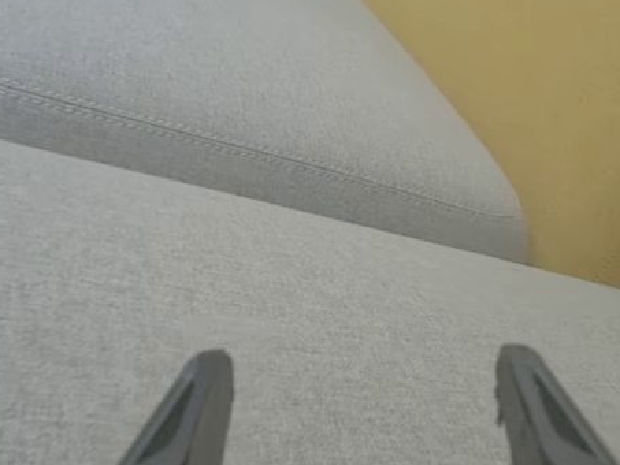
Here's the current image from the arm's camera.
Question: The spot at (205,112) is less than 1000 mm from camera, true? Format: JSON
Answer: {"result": true}

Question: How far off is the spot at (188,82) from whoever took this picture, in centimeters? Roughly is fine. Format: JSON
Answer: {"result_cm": 51}

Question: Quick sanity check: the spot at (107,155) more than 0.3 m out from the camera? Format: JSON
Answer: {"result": true}

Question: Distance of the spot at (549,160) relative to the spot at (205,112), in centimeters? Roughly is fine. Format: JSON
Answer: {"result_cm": 37}

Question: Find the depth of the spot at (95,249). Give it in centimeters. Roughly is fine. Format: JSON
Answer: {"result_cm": 26}

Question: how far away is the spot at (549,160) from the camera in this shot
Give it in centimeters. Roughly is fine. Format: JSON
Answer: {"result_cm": 69}

